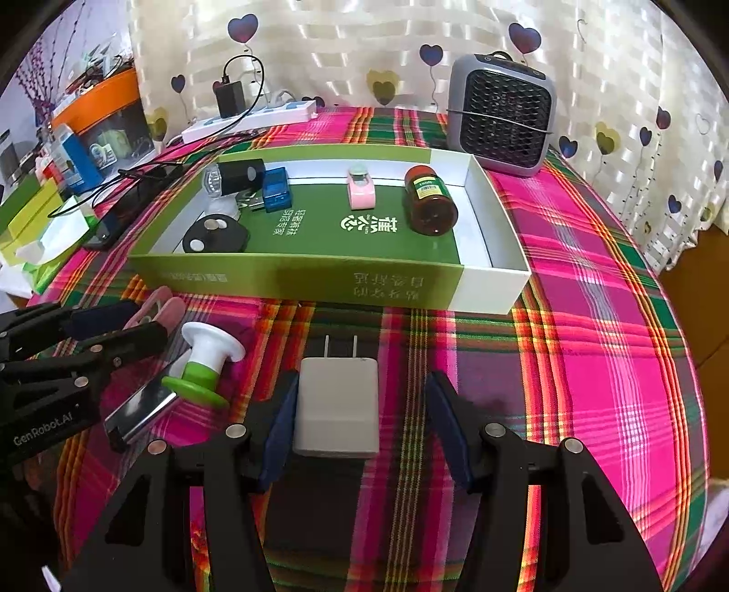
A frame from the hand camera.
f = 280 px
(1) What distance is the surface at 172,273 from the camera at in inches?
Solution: The depth is 5.6 inches.
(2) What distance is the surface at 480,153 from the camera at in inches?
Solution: The depth is 9.7 inches.
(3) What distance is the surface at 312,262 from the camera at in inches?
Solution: The depth is 5.0 inches.
